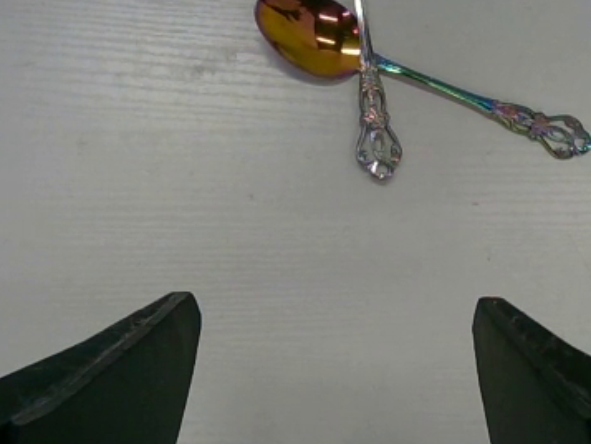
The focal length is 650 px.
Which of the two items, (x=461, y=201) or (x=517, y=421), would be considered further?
(x=461, y=201)

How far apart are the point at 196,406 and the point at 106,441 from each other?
194 mm

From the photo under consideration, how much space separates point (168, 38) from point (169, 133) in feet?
0.13

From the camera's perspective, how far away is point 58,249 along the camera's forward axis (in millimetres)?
287

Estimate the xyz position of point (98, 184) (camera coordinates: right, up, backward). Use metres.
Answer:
(-0.084, 0.016, -0.287)

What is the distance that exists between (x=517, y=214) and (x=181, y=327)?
0.20m

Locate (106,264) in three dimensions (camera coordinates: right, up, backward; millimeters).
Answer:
(-81, -18, -287)

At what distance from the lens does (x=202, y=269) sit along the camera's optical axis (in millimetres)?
288

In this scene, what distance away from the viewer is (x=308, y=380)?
0.948 ft

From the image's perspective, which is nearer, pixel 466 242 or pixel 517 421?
pixel 517 421

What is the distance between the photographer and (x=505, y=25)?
29.2cm

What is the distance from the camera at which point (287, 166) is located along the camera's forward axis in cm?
28.9

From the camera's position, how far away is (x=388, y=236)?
0.952ft

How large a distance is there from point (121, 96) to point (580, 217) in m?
0.21

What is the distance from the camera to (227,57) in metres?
0.29

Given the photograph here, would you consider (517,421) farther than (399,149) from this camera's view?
No

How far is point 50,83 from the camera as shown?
287 mm

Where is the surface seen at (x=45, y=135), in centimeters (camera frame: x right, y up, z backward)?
(-10.6, 3.7, -28.7)

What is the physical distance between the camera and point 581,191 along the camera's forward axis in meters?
0.29

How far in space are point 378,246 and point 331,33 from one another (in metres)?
0.09

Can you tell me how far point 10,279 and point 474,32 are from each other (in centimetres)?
23.1
